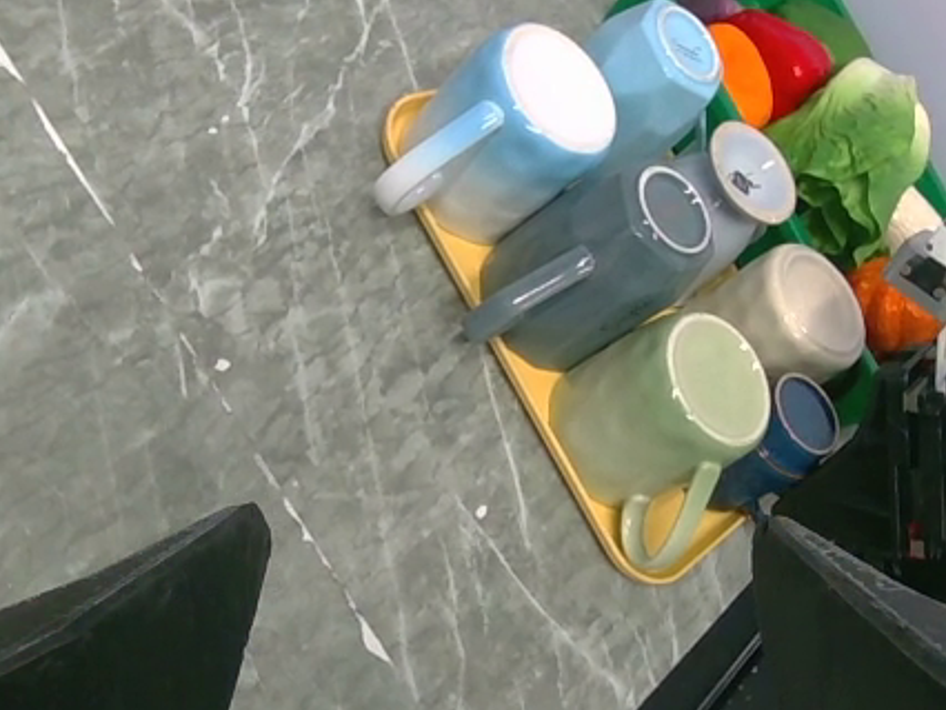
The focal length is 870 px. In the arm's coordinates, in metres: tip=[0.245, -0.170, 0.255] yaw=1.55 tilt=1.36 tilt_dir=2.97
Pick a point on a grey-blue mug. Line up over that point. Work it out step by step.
Grey-blue mug: pixel (618, 245)
Where the gripper would land: (172, 686)
Gap right in the image ≈ 0.140 m
Gap up in the image ≈ 0.202 m
Image right, in the arm's axes = (cos(yaw), sin(yaw)) = (cos(1.55), sin(1.55)) = (0.021, 1.000)
Image up, in the arm's axes = (-sin(yaw), cos(yaw)) = (-1.000, 0.021)
Move = gap right × image right + gap up × image up = 0.140 × (0.021, 1.000) + 0.202 × (-1.000, 0.021) = (-0.199, 0.144) m
Target = tip + move = (0.245, -0.170) + (-0.199, 0.144) = (0.046, -0.026) m
Distance to move = √((-0.199)² + 0.144²) = 0.246 m
Lined up before the move (within 0.02 m)? 0.246 ≥ 0.02, so no
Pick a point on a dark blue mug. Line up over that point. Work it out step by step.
Dark blue mug: pixel (800, 433)
Where the gripper would land: (172, 686)
Gap right in the image ≈ 0.280 m
Gap up in the image ≈ 0.149 m
Image right, in the arm's axes = (cos(yaw), sin(yaw)) = (cos(1.55), sin(1.55)) = (0.021, 1.000)
Image up, in the arm's axes = (-sin(yaw), cos(yaw)) = (-1.000, 0.021)
Move = gap right × image right + gap up × image up = 0.280 × (0.021, 1.000) + 0.149 × (-1.000, 0.021) = (-0.143, 0.283) m
Target = tip + move = (0.245, -0.170) + (-0.143, 0.283) = (0.102, 0.113) m
Distance to move = √((-0.143)² + 0.283²) = 0.317 m
Lined up before the move (within 0.02 m)? 0.317 ≥ 0.02, so no
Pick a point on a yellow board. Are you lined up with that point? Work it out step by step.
Yellow board: pixel (465, 256)
Where the gripper would land: (172, 686)
Gap right in the image ≈ 0.109 m
Gap up in the image ≈ 0.239 m
Image right, in the arm's axes = (cos(yaw), sin(yaw)) = (cos(1.55), sin(1.55)) = (0.021, 1.000)
Image up, in the arm's axes = (-sin(yaw), cos(yaw)) = (-1.000, 0.021)
Move = gap right × image right + gap up × image up = 0.109 × (0.021, 1.000) + 0.239 × (-1.000, 0.021) = (-0.237, 0.114) m
Target = tip + move = (0.245, -0.170) + (-0.237, 0.114) = (0.008, -0.056) m
Distance to move = √((-0.237)² + 0.114²) = 0.263 m
Lined up (within 0.02 m)? 0.263 ≥ 0.02, so no
